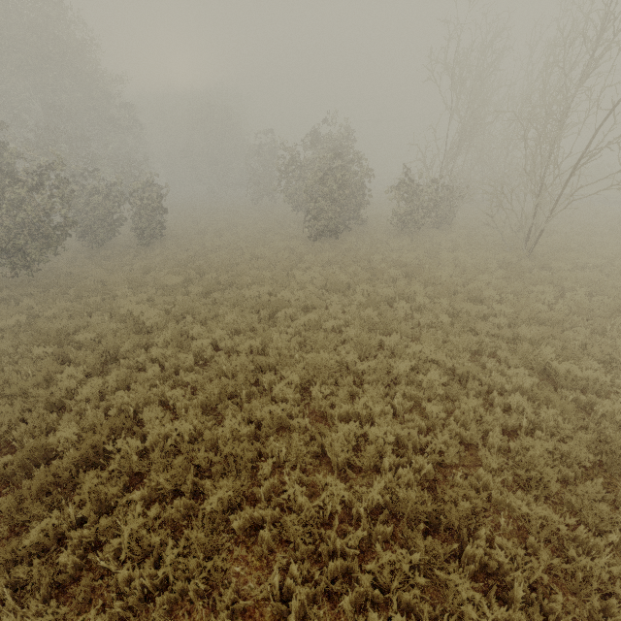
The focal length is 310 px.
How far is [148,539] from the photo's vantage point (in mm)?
4125

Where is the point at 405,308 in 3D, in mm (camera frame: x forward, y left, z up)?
(9797, -2985, 77)

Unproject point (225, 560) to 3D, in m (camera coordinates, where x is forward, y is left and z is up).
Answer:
(4.22, 1.15, -3.39)

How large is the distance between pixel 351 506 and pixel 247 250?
15012mm

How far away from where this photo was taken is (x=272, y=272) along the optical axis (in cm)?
1381

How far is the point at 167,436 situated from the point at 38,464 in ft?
7.57

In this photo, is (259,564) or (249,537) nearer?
(259,564)

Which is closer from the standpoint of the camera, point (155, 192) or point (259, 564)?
point (259, 564)

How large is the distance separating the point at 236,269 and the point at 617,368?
44.0 feet

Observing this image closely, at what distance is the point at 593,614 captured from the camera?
343 centimetres

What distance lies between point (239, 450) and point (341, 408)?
93.2 inches

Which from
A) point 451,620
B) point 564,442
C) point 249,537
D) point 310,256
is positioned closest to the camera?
point 451,620

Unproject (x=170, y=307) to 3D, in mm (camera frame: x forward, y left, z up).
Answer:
(11359, 5129, 124)

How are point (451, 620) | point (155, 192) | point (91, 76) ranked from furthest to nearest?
point (91, 76) → point (155, 192) → point (451, 620)

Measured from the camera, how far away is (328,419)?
19.1ft

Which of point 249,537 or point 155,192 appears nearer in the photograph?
point 249,537

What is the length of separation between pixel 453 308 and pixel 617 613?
302 inches

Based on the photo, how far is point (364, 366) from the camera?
7223mm

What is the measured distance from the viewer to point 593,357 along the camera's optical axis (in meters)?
7.27

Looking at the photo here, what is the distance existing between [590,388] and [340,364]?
212 inches

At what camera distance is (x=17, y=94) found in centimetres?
2309

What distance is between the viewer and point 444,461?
17.3 ft

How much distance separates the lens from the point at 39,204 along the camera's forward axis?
42.5ft
